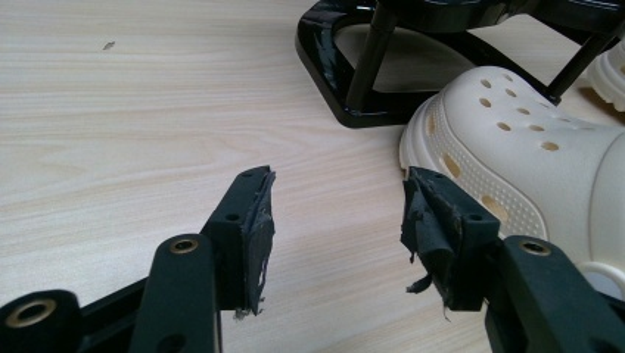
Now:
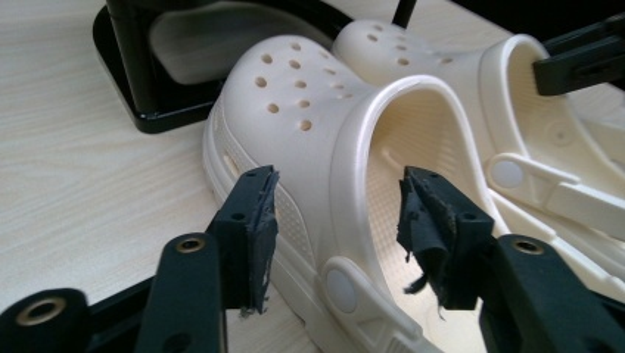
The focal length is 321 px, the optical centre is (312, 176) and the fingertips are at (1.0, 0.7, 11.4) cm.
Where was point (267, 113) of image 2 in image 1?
[499, 130]
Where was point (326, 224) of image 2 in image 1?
[579, 232]
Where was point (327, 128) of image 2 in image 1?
[584, 152]
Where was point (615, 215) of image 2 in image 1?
out of view
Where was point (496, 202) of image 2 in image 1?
out of view
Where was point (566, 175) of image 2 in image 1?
out of view
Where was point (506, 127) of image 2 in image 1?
out of view
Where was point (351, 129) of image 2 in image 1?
[621, 155]
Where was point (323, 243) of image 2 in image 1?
[571, 248]
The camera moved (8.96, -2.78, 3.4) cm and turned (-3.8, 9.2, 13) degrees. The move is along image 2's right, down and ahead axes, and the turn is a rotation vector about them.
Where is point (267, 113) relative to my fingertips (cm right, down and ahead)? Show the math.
In image 1: (499, 130)
Lens distortion: small
With the camera's turn undone = (499, 130) rotated by (3.8, -9.2, -13) degrees = (422, 79)
Parallax in x = 422 − 267 = 155 px
Pixels from centre = 422 − 312 = 110 px
Depth = (focal length × move right − pixels from centre × move ahead) / parallax = (321 × 8.96 − 110 × 3.4) / 155 = (2876.16 − 374) / 155 = 2502.16 / 155 = 16.1 cm
Right of the camera = (x − centre x) × depth / focal length = (267 − 312) × 16.1 / 321 = -2.3 cm
Down from the camera = (y − centre y) × depth / focal length = (113 − 176) × 16.1 / 321 = -3.2 cm
From the fingertips = (right, down, depth) − fingertips = (-2.3, -3.2, 16.1) − (1.0, 0.7, 11.4) = (-3.3, -3.9, 4.7) cm
Between the fingers? no
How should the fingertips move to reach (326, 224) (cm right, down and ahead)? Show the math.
In image 1: (579, 232)
Lens distortion: small
With the camera's turn undone = (579, 232) rotated by (3.8, -9.2, -13) degrees = (504, 157)
Parallax in x = 504 − 326 = 178 px
Pixels from centre = 504 − 312 = 192 px
Depth = (focal length × move right − pixels from centre × move ahead) / parallax = (321 × 8.96 − 192 × 3.4) / 178 = (2876.16 − 652.8) / 178 = 2223.36 / 178 = 12.5 cm
Right of the camera = (x − centre x) × depth / focal length = (326 − 312) × 12.5 / 321 = 0.5 cm
Down from the camera = (y − centre y) × depth / focal length = (224 − 176) × 12.5 / 321 = 1.9 cm
From the fingertips = (right, down, depth) − fingertips = (0.5, 1.9, 12.5) − (1.0, 0.7, 11.4) = (-0.5, 1.2, 1.1) cm
Between the fingers? maybe
